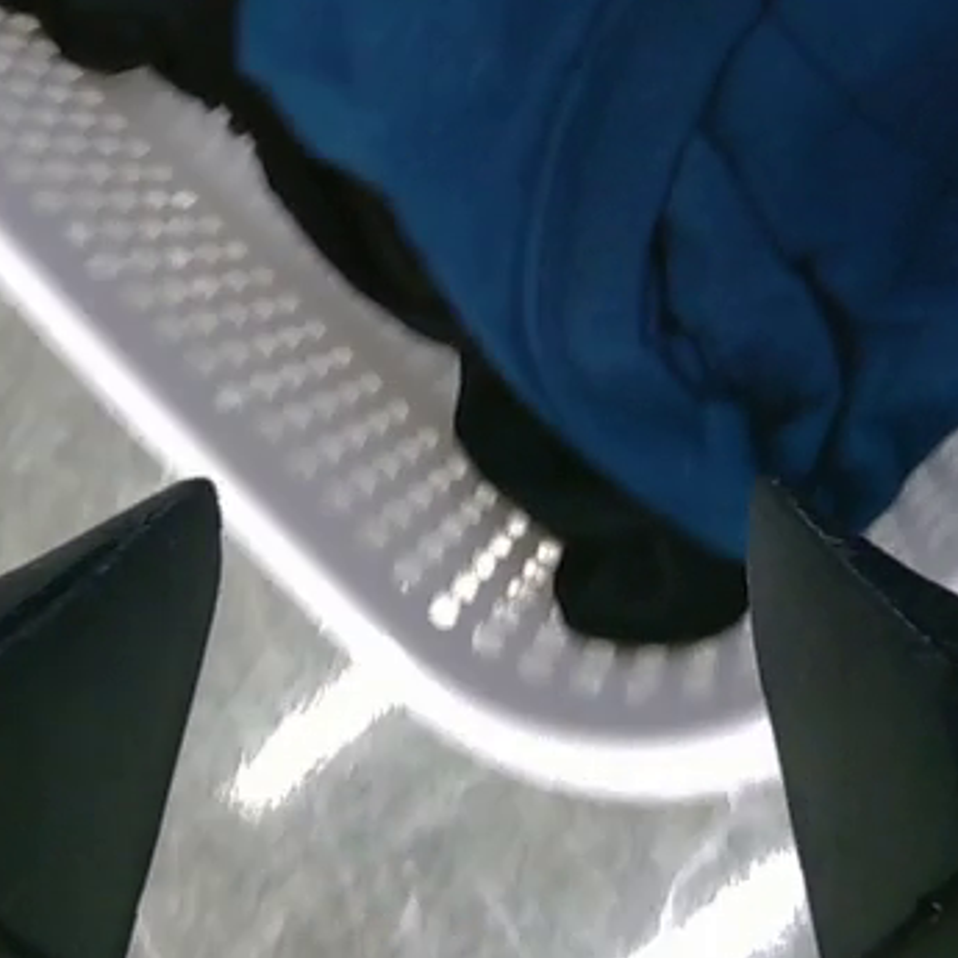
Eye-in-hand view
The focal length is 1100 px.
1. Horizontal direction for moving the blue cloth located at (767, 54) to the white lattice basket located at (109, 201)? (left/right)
left
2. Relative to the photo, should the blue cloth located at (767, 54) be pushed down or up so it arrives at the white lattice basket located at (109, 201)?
down
